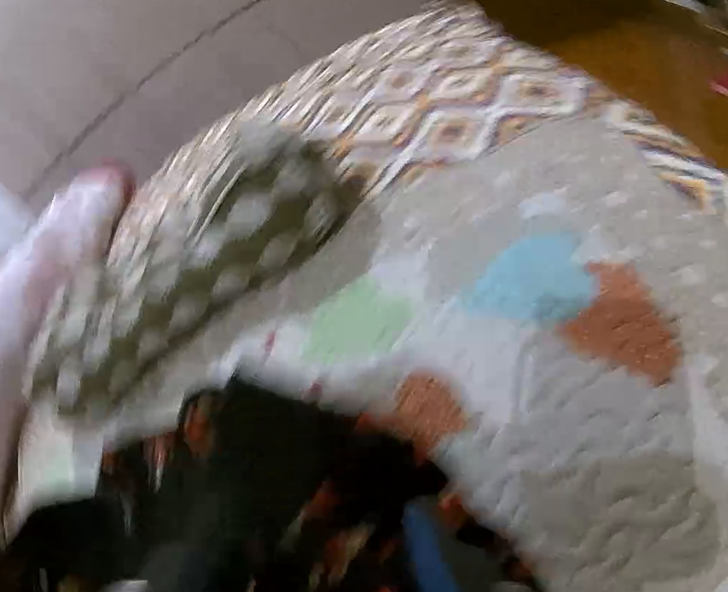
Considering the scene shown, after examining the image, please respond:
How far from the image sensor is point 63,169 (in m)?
1.759

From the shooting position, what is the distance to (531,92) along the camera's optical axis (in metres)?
0.490

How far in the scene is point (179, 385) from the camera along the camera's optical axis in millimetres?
408

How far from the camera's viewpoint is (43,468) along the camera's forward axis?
456 mm

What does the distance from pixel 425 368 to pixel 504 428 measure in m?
0.072

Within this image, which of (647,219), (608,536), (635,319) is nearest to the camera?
(608,536)

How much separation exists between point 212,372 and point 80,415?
184mm

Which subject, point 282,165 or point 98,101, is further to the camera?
point 98,101

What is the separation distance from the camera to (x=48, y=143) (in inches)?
64.88

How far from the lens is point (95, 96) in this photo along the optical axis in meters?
1.586

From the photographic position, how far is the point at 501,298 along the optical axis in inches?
11.80

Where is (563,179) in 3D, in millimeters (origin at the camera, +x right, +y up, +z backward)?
(172, 107, -351)

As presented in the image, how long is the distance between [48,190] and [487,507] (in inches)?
93.69

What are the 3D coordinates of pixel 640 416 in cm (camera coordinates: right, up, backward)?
(15.0, -5.5, -19.9)

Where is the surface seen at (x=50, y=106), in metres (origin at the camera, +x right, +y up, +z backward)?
(-1.359, 0.964, -1.538)

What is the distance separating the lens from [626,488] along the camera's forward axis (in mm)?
179

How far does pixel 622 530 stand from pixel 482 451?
92 millimetres

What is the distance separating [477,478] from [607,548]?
8.3 cm

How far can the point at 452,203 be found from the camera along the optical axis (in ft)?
1.299

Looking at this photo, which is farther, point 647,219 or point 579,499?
point 647,219

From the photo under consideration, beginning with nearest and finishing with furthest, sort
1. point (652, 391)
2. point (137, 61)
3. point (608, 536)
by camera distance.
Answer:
point (608, 536) < point (652, 391) < point (137, 61)

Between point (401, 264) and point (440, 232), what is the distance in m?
0.044
